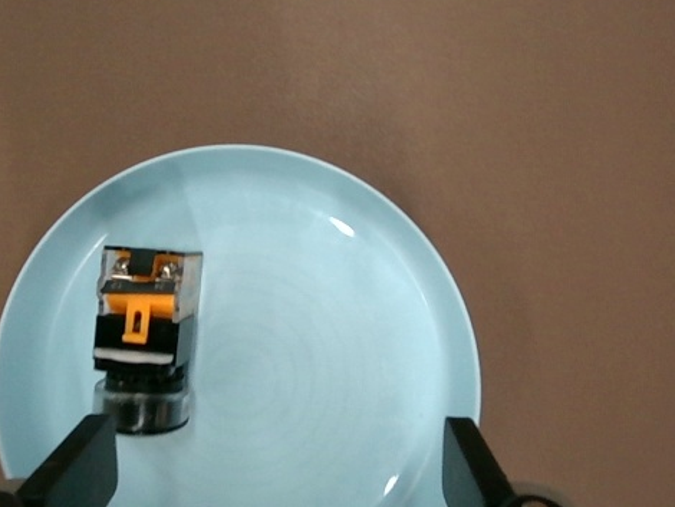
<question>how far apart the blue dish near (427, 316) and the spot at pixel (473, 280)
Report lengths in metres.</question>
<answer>0.026 metres</answer>
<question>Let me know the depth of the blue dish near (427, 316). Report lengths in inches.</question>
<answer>8.7 inches</answer>
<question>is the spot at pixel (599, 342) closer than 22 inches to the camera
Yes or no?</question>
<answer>yes</answer>
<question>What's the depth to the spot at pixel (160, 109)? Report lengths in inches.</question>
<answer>8.9 inches</answer>
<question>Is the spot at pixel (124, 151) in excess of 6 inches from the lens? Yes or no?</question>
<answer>yes</answer>
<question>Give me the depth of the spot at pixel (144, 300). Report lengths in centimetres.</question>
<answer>19.3 centimetres</answer>
